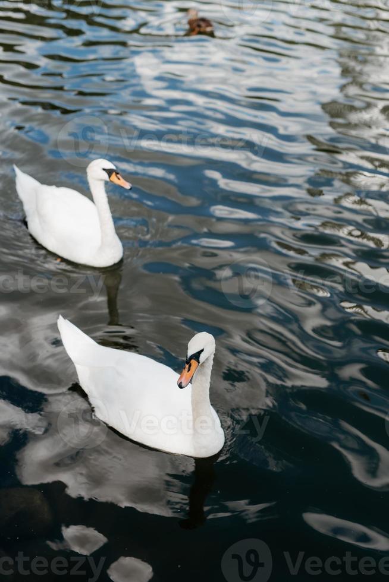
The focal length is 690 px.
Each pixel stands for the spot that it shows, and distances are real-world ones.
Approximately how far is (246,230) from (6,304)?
344 centimetres

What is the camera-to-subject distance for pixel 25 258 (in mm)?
8625

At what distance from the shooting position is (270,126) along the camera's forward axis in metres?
12.8

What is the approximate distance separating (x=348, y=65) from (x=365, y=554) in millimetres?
13367

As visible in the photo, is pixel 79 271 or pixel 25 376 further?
pixel 79 271

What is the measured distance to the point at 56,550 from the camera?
4.95 m

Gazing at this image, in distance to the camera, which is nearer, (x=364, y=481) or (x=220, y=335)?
(x=364, y=481)

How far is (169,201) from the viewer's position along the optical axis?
396 inches

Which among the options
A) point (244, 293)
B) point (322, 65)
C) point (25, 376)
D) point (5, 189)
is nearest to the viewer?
point (25, 376)

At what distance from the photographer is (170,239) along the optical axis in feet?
30.0

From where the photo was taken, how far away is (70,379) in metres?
6.57

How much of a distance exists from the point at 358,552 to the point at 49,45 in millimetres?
14087

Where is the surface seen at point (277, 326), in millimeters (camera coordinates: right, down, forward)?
(899, 390, 7465)

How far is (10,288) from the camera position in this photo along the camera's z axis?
26.1 feet

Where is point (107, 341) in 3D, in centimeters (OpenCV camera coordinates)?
(-90, 52, 710)

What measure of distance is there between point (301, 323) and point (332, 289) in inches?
34.6

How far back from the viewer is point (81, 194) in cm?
946

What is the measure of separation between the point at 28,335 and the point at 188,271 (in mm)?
2245

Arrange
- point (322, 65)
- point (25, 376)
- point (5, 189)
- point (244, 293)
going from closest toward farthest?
point (25, 376), point (244, 293), point (5, 189), point (322, 65)

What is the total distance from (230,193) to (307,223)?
138 cm

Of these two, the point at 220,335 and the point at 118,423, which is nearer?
the point at 118,423

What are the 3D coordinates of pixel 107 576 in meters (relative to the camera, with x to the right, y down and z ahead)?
(-0.60, 1.99, 4.80)

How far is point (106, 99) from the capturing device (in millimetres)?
13391
